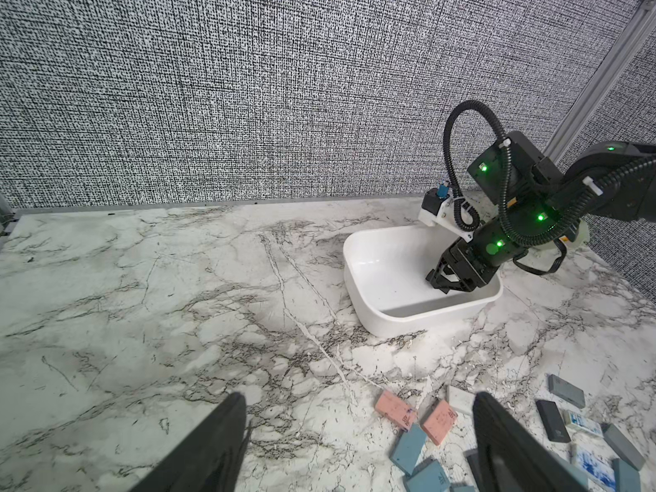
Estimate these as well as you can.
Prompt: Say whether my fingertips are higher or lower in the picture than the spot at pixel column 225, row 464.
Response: Higher

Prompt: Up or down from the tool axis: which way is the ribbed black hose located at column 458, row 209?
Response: Down

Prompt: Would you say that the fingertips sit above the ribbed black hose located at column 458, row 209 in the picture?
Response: No

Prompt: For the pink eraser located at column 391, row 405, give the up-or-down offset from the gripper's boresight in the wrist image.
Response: Down by 22.1 centimetres

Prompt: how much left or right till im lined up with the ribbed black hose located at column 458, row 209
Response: Right by 13.8 centimetres

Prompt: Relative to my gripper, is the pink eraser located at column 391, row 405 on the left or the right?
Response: Right

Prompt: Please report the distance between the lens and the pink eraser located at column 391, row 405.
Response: 33.3 centimetres

